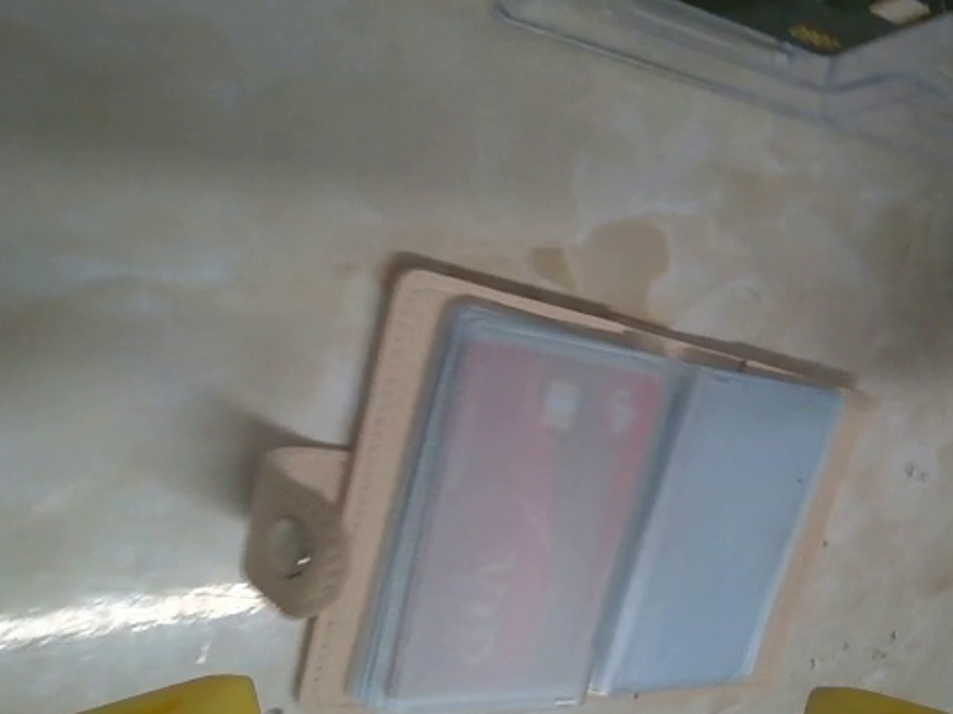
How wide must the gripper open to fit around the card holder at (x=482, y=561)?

About 105mm

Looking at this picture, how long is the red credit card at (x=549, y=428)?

About 91mm

